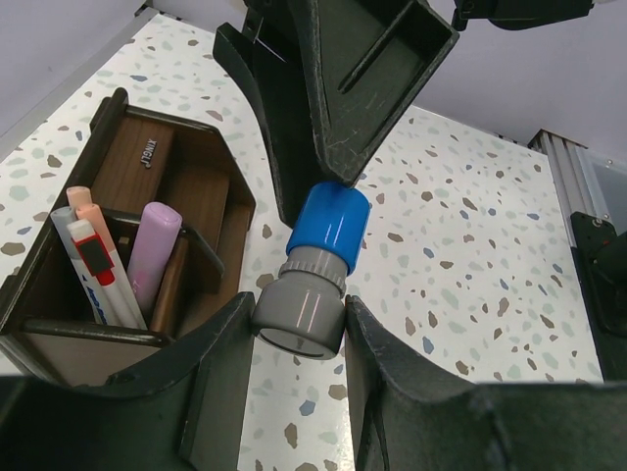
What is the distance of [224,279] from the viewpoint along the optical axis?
338 mm

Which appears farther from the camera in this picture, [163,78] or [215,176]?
[163,78]

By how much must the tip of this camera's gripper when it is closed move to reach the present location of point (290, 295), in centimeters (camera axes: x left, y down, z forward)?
(0.1, -0.6, -2.5)

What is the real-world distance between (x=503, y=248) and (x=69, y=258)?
491mm

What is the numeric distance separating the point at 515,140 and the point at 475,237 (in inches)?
12.94

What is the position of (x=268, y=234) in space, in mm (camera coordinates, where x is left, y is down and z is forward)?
(57, -5, 430)

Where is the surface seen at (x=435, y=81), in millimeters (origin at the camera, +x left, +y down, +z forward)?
(-203, -274, 665)

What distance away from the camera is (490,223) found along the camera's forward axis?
536 millimetres

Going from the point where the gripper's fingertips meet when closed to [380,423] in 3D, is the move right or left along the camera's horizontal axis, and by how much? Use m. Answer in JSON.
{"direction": "right", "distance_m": 0.018}

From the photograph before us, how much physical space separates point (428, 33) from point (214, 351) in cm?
14.2

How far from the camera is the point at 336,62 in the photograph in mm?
144

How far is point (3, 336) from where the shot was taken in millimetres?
186

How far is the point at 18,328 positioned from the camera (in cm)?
19.2

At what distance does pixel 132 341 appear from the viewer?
0.206m

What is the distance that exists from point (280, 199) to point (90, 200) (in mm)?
131

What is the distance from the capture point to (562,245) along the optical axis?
21.63 inches

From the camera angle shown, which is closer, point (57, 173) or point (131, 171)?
point (131, 171)

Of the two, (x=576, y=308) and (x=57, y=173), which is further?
(x=576, y=308)

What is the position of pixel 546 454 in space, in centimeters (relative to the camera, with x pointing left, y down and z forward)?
(-1.8, 1.7, 3.0)

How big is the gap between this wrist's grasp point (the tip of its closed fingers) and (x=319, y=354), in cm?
2.4

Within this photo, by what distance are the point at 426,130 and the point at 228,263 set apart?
0.424m

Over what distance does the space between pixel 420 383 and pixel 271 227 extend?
0.376 m

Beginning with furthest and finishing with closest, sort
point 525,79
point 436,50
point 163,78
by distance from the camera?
1. point 525,79
2. point 163,78
3. point 436,50

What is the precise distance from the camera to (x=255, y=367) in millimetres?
346

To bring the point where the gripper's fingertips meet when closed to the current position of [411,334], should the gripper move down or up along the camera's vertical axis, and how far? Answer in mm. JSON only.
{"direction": "down", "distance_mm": 77}

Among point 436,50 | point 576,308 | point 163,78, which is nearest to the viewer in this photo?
point 436,50

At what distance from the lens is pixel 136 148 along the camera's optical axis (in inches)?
11.21
